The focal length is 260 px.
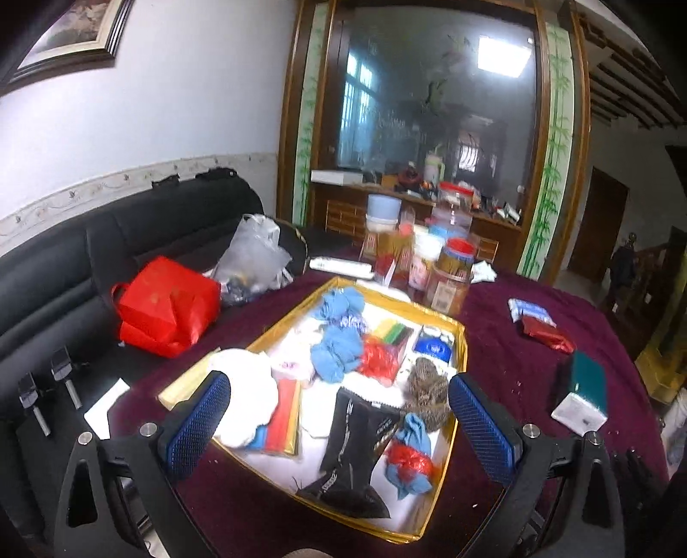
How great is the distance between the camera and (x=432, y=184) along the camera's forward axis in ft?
4.103

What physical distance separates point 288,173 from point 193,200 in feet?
2.473

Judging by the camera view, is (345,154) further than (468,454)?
Yes

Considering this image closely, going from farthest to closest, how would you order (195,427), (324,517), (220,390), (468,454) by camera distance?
(468,454)
(324,517)
(220,390)
(195,427)

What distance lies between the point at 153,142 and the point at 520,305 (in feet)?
5.296

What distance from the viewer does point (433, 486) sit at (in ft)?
0.573

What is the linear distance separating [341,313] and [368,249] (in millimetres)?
232

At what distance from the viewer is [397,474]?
7.76 inches

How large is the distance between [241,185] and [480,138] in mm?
1361

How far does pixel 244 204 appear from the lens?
4.472 feet

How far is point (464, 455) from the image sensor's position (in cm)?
23.0

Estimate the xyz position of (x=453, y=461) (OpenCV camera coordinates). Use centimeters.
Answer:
(12.3, 17.8, 22.5)

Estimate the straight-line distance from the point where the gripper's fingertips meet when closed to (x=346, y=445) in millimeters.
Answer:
112

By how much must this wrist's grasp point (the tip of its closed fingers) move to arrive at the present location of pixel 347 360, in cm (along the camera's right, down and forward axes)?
(0.9, 3.5, 15.1)

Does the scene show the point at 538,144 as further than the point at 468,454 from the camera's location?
Yes

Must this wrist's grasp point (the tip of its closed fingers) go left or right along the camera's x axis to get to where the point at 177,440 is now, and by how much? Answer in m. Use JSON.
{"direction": "left", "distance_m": 0.047}

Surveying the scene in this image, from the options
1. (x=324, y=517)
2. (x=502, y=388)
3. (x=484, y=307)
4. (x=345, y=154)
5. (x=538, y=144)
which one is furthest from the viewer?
(x=345, y=154)

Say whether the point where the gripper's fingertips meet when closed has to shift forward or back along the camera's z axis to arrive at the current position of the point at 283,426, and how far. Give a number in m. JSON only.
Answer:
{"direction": "forward", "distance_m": 0.089}

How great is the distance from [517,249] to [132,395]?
5.050 ft

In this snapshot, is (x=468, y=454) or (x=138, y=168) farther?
(x=138, y=168)

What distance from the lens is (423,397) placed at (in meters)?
0.254

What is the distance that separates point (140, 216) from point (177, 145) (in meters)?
0.501

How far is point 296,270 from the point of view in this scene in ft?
3.997

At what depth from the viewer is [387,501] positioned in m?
0.185

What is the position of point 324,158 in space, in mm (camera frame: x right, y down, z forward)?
(-94, -859, 1489)

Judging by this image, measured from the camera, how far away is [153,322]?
0.636 metres

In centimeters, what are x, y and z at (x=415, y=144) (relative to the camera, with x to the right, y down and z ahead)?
(44.2, -87.8, 130.1)
